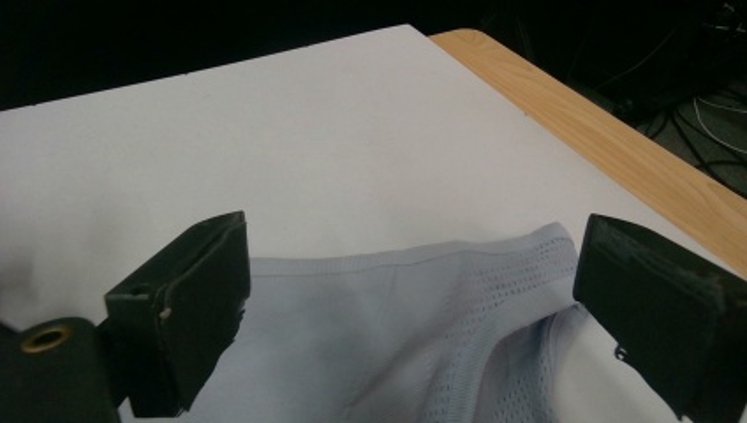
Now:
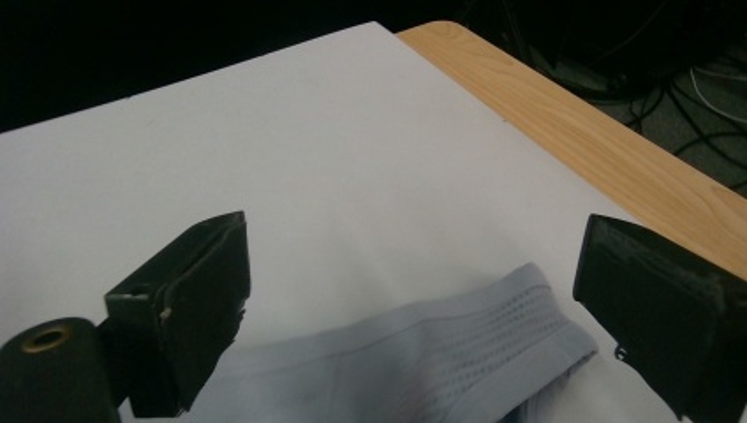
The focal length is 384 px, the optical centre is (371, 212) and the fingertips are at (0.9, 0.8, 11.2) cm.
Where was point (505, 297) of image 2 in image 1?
[533, 244]
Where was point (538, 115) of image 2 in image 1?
[554, 114]
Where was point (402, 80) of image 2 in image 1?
[434, 75]
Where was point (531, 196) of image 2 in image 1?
[550, 177]
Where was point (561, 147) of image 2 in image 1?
[575, 142]
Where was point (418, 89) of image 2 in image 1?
[449, 83]
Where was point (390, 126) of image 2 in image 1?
[424, 113]
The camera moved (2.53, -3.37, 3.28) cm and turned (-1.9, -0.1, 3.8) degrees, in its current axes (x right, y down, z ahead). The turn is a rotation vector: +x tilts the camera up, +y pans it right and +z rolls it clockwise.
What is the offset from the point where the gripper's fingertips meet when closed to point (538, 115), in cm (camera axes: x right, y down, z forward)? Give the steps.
Same point in image 1: (554, 114)
Lens distortion: small
With the camera's turn undone = (554, 114) rotated by (1.9, 0.1, -3.8) degrees = (549, 88)
Shift in y = 88 − 115 = -27 px
Pixels from centre = 88 − 212 = -124 px
Depth = (focal length × move down − pixels from centre × move ahead) ÷ shift = (384 × (-3.37) − (-124) × 3.28) ÷ (-27) = (-1294.08 − (-406.72)) ÷ (-27) = -887.36 ÷ (-27) = 32.9 cm
Right of the camera = (x − centre x) × depth ÷ focal length = (538 − 371) × 32.9 ÷ 384 = 14.3 cm
Down from the camera = (y − centre y) × depth ÷ focal length = (115 − 212) × 32.9 ÷ 384 = -8.3 cm
From the fingertips = (right, down, depth) − fingertips = (14.3, -8.3, 32.9) − (0.9, 0.8, 11.2) = (13.4, -9.1, 21.7) cm
Would the fingertips close on that exact spot? no
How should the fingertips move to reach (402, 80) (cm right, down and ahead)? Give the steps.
Same point in image 1: (434, 75)
Lens distortion: small
With the camera's turn undone = (434, 75) rotated by (1.9, 0.1, -3.8) degrees = (426, 56)
Shift in x = 426 − 402 = 24 px
Pixels from centre = 426 − 371 = 55 px
Depth = (focal length × move right − pixels from centre × move ahead) ÷ shift = (384 × 2.53 − 55 × 3.28) ÷ 24 = (971.52 − 180.4) ÷ 24 = 791.12 ÷ 24 = 33.0 cm
Right of the camera = (x − centre x) × depth ÷ focal length = (402 − 371) × 33.0 ÷ 384 = 2.7 cm
Down from the camera = (y − centre y) × depth ÷ focal length = (80 − 212) × 33.0 ÷ 384 = -11.3 cm
From the fingertips = (right, down, depth) − fingertips = (2.7, -11.3, 33.0) − (0.9, 0.8, 11.2) = (1.8, -12.1, 21.8) cm
Would the fingertips close on that exact spot? no
